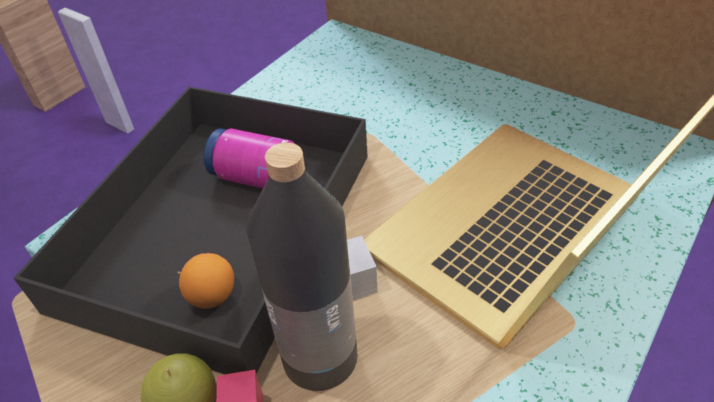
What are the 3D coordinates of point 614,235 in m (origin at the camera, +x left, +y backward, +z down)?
(-0.344, -0.813, 0.046)

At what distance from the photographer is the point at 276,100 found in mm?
1062

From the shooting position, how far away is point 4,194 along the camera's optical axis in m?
2.164

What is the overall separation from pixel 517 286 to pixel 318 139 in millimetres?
385

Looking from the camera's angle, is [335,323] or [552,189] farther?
[552,189]

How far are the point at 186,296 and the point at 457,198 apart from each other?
0.387 m

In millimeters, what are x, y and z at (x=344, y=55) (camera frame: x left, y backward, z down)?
(23, -1152, -275)

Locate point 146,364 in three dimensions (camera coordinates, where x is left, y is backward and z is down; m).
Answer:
(0.247, -0.712, 0.191)

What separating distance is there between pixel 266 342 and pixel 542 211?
1.340ft

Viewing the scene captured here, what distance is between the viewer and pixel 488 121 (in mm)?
993

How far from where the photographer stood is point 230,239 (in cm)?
83.7

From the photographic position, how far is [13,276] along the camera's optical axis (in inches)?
74.74

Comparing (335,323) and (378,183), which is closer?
(335,323)

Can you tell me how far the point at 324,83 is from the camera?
3.581 ft

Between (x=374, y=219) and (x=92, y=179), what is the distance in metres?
1.665

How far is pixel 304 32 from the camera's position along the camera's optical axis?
2837 millimetres

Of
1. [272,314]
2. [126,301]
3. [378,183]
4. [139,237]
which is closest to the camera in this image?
[272,314]

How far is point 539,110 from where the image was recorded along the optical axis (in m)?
1.007

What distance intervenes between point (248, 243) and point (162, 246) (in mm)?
119

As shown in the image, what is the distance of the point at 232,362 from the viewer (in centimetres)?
66.7

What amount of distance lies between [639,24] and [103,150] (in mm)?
1975

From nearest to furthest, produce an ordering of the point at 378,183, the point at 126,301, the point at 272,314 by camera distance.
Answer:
the point at 272,314, the point at 126,301, the point at 378,183
